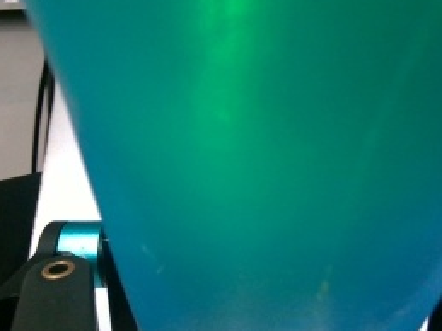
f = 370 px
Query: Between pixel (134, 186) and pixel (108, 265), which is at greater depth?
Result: Pixel (108, 265)
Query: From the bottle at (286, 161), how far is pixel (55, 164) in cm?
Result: About 25.0 cm
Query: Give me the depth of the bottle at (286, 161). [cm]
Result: About 4.2 cm
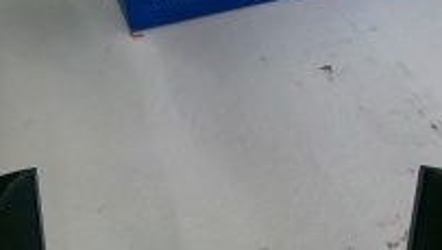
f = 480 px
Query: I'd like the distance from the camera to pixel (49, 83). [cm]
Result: About 31.1 cm
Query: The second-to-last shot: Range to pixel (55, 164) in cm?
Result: About 25.9 cm
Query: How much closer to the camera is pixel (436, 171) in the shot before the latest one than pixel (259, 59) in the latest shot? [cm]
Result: 29.0 cm
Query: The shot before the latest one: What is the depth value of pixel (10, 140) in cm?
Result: About 124.4 cm
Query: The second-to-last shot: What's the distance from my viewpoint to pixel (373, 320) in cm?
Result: About 6.2 cm
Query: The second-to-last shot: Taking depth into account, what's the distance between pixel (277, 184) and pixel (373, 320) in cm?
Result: About 3.5 cm
